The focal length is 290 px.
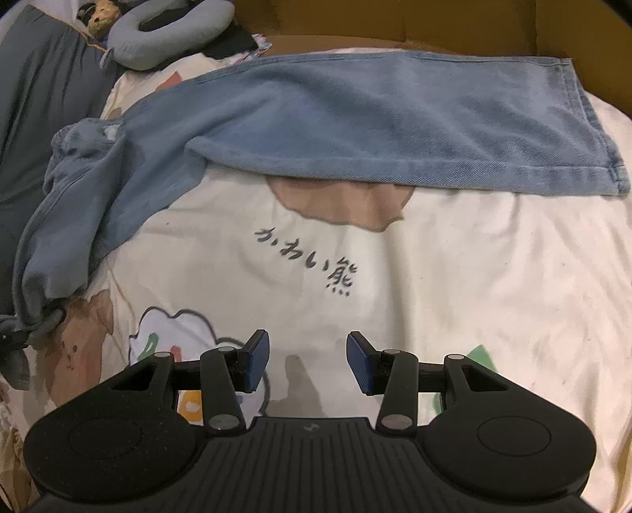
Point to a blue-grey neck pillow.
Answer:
(166, 35)

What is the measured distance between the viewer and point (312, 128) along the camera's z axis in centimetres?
25.9

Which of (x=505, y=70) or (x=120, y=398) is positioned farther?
(x=505, y=70)

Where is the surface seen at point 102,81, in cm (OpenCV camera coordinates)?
(-44.6, -39.5, 39.9)

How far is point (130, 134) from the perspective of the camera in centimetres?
35.9

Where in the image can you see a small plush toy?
(100,11)

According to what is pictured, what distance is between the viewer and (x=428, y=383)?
8.6cm

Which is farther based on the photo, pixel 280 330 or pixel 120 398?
pixel 280 330

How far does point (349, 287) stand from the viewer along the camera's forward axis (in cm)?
19.6

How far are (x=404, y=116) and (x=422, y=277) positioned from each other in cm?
13.6

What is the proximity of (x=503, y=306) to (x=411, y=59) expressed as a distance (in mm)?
291

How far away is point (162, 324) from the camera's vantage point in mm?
240

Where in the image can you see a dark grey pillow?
[35, 90]

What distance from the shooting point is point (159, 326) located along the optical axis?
24.0 centimetres

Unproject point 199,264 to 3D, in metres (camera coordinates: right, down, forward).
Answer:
(-0.103, -0.005, 0.252)

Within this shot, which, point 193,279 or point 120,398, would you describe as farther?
point 193,279

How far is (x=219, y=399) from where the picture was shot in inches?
2.56

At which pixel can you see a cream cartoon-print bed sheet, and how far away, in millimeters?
(474, 276), 169 millimeters

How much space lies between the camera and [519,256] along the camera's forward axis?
16.3 centimetres

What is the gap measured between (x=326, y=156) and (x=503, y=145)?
14.9cm

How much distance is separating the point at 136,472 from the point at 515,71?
1.309 feet
